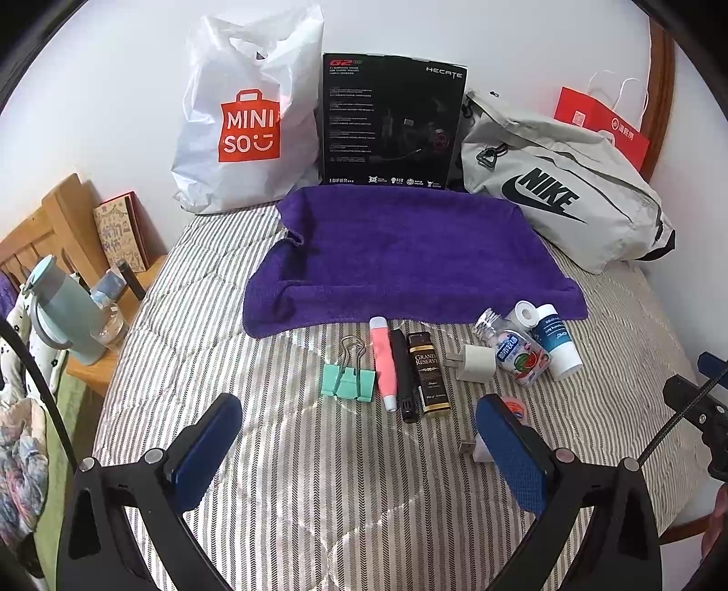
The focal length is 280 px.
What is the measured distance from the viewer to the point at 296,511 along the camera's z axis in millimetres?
161

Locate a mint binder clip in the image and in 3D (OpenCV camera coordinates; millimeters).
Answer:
[348, 378], at (-9, 50, 219)

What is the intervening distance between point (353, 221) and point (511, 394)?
0.937ft

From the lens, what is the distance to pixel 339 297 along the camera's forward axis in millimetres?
245

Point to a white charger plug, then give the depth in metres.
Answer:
(473, 362), 0.215 metres

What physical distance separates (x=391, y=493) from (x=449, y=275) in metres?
0.23

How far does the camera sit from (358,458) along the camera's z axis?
189 mm

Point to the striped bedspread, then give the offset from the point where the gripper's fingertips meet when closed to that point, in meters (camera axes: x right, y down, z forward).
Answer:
(319, 478), offset (-0.030, 0.084, 0.048)

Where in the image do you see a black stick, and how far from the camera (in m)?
(404,378), 0.218 m

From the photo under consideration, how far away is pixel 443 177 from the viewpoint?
42.1cm

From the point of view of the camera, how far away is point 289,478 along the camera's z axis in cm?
17.7

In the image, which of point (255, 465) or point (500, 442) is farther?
point (255, 465)

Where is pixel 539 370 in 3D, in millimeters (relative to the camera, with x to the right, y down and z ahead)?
(159, 48, 207)

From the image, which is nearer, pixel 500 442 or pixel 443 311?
pixel 500 442

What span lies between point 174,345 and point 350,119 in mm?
381

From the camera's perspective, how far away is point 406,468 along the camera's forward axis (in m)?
0.18

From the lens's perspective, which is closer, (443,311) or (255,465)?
(255,465)

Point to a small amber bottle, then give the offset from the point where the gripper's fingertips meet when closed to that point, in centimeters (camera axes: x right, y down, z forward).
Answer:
(430,375), offset (5.9, 1.6, 9.4)

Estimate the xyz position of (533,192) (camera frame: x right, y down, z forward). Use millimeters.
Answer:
(263, -188, 336)

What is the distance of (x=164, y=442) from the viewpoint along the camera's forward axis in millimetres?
181

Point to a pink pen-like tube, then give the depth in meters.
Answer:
[381, 364], 0.228 meters

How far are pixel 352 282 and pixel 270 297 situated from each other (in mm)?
94

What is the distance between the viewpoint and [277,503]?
0.535ft
